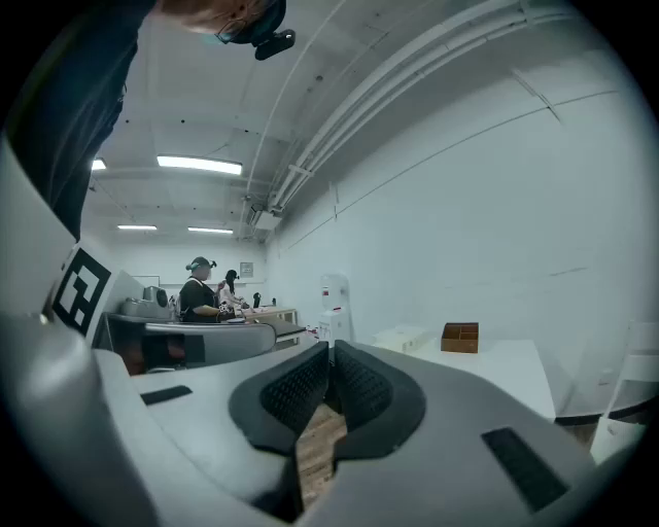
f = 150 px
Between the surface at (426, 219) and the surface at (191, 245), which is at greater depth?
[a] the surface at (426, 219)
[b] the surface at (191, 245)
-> [b] the surface at (191, 245)
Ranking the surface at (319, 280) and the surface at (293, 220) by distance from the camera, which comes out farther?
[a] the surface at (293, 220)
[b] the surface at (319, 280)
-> [a] the surface at (293, 220)
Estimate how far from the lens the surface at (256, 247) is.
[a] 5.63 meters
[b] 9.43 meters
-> [a] 5.63 meters
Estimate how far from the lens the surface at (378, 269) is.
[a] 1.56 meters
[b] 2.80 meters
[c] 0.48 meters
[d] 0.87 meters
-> [a] 1.56 meters
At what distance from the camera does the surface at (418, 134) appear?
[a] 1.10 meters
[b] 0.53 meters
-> [a] 1.10 meters
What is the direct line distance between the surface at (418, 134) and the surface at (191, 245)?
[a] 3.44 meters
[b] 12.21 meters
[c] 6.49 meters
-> [c] 6.49 meters
